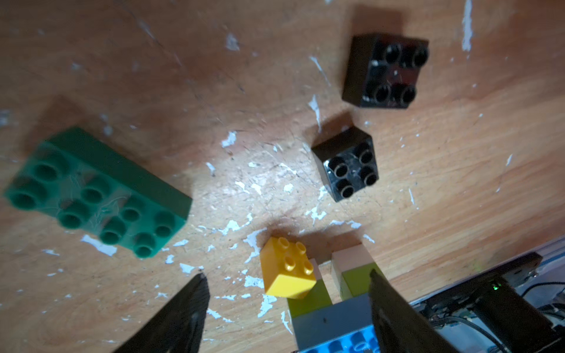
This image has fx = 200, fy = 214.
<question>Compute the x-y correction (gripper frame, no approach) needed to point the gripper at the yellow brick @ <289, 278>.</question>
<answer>Right by 0.2cm and down by 3.1cm</answer>
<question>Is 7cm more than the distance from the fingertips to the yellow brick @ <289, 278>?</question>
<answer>Yes</answer>
